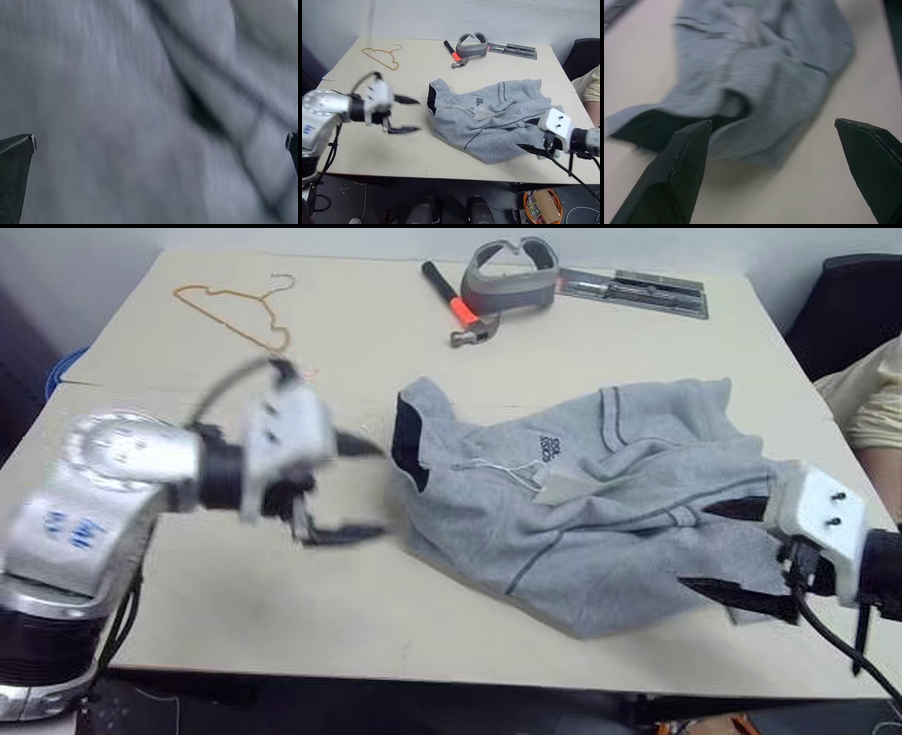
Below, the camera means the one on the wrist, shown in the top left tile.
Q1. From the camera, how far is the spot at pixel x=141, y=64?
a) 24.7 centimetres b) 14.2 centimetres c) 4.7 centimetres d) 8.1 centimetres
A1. b) 14.2 centimetres

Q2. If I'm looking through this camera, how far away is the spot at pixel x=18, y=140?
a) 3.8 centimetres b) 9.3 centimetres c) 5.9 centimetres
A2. b) 9.3 centimetres

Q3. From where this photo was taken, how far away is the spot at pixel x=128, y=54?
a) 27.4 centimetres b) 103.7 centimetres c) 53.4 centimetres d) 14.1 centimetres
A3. d) 14.1 centimetres

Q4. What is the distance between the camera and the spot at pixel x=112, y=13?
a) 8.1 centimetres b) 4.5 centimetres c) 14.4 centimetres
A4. c) 14.4 centimetres

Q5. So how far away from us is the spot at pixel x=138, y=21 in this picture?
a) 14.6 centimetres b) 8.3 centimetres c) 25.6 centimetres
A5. a) 14.6 centimetres

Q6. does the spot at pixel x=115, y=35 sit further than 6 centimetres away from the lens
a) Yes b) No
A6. a) Yes

